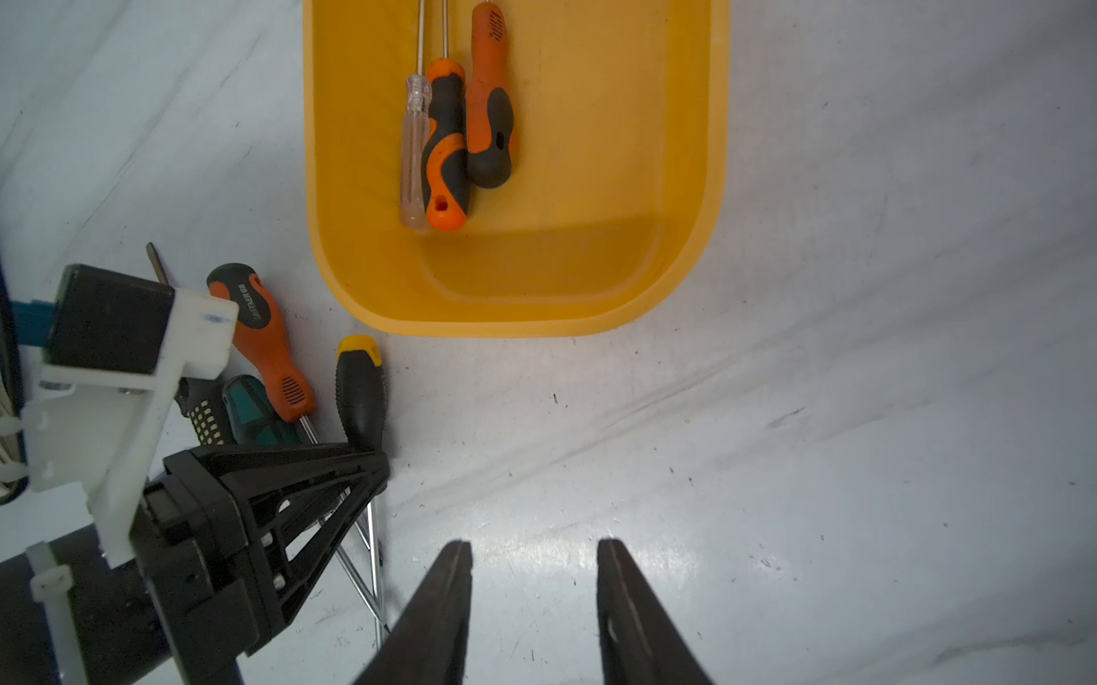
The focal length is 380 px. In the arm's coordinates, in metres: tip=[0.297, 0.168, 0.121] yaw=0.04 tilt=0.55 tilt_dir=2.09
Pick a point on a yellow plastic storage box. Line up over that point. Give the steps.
Yellow plastic storage box: pixel (580, 244)
Going straight down, the gripper lands at: (594, 453)
Gap right in the picture ≈ -0.006 m
Gap up in the picture ≈ 0.099 m
Picture right, in the arm's axes = (cos(yaw), sin(yaw)) = (cos(0.04), sin(0.04)) = (0.999, 0.040)
Picture up, in the arm's axes = (-sin(yaw), cos(yaw)) = (-0.040, 0.999)
Move = gap right × picture right + gap up × picture up = -0.006 × (0.999, 0.040) + 0.099 × (-0.040, 0.999) = (-0.010, 0.099) m
New position = tip + move = (0.297, 0.168) + (-0.010, 0.099) = (0.287, 0.267) m
Distance to move = √((-0.010)² + 0.099²) = 0.100 m
Lined up before moving (within 0.02 m)? 0.100 ≥ 0.02, so no
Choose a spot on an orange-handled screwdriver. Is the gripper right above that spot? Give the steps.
Orange-handled screwdriver: pixel (489, 132)
Going straight down, the gripper lands at: (594, 453)
Gap right in the picture ≈ -0.045 m
Gap up in the picture ≈ 0.144 m
Picture right, in the arm's axes = (cos(yaw), sin(yaw)) = (cos(0.04), sin(0.04)) = (0.999, 0.040)
Picture up, in the arm's axes = (-sin(yaw), cos(yaw)) = (-0.040, 0.999)
Move = gap right × picture right + gap up × picture up = -0.045 × (0.999, 0.040) + 0.144 × (-0.040, 0.999) = (-0.051, 0.142) m
New position = tip + move = (0.297, 0.168) + (-0.051, 0.142) = (0.246, 0.310) m
Distance to move = √((-0.051)² + 0.142²) = 0.151 m
Lined up (within 0.02 m)? 0.151 ≥ 0.02, so no
